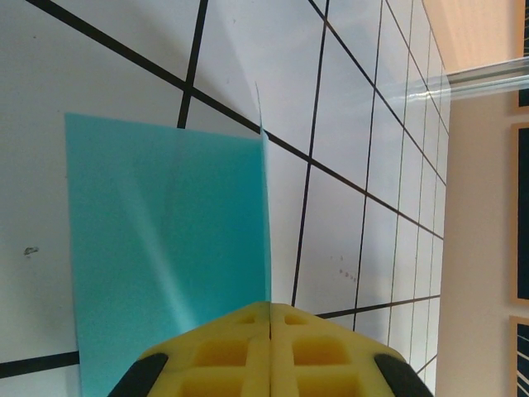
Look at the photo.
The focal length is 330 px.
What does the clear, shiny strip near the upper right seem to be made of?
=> Clear plastic or glass
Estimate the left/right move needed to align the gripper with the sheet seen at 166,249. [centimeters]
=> left 3.8
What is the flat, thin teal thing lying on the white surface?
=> It looks like a thin sheet, perhaps of paper or plastic.
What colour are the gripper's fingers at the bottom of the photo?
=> The gripper's fingers are yellow.
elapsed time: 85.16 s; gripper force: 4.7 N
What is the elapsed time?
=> The elapsed time is 85.16 s.
